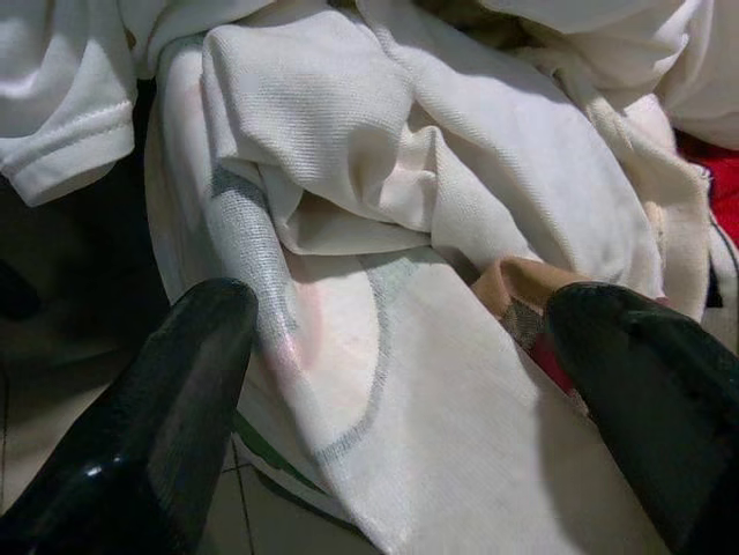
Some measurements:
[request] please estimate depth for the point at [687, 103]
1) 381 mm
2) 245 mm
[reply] 2
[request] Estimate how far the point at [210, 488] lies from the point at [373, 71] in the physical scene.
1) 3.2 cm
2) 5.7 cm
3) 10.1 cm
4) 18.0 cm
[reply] 3
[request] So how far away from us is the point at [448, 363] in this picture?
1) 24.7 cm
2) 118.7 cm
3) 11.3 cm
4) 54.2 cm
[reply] 3
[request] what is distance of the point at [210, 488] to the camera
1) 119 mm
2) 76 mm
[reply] 2
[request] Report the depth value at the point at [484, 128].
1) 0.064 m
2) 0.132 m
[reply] 2
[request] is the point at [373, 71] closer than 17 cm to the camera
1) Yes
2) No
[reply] 1
